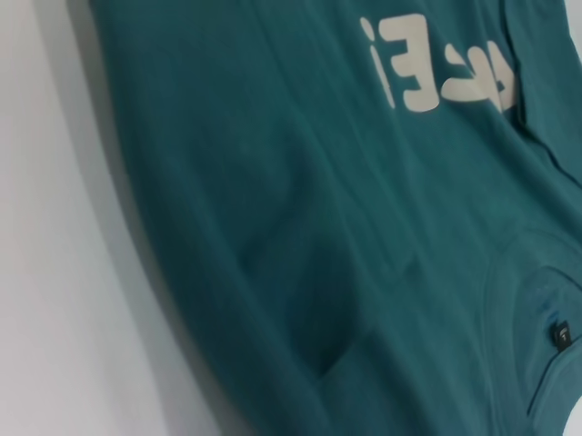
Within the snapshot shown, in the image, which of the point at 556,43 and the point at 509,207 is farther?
the point at 556,43

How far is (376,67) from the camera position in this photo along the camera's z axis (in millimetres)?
287

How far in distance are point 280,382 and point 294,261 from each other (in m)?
0.043

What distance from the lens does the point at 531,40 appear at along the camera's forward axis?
43.5 cm

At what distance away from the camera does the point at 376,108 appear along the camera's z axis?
0.899 feet

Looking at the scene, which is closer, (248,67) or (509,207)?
(248,67)

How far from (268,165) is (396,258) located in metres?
0.077

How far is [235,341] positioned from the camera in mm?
182

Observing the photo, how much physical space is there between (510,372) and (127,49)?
0.779ft

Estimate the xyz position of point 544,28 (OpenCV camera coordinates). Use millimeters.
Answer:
(210, -157, 454)

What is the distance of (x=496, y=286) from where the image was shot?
0.990 ft

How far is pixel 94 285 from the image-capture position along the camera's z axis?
164 millimetres

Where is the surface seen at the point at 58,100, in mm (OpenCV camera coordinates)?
(-70, -38, 174)

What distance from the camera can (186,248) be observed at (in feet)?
0.592

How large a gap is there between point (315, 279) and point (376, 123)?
10.2 cm

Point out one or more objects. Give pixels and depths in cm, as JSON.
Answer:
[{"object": "shirt", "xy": [300, 237], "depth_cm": 20.4}, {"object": "lettering", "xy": [421, 64], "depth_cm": 31.5}, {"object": "label", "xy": [562, 338], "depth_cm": 32.9}]

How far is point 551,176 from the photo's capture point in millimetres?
365

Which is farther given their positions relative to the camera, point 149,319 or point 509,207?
point 509,207
